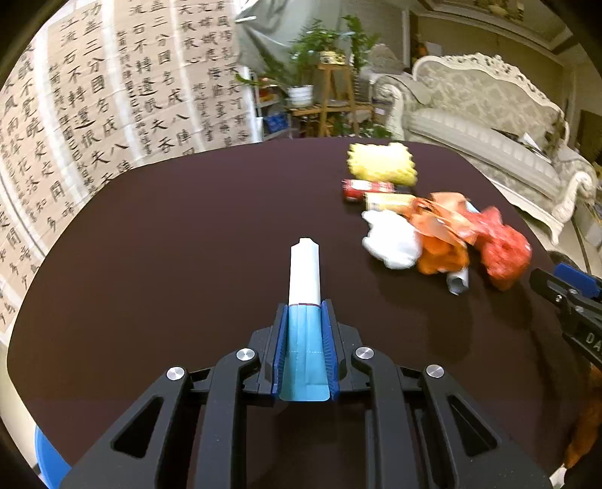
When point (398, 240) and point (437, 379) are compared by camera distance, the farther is point (398, 240).
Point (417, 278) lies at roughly sixteen centimetres from the camera.
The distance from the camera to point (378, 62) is two hundred thirty-three centimetres.
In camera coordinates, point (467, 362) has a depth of eleven centimetres.
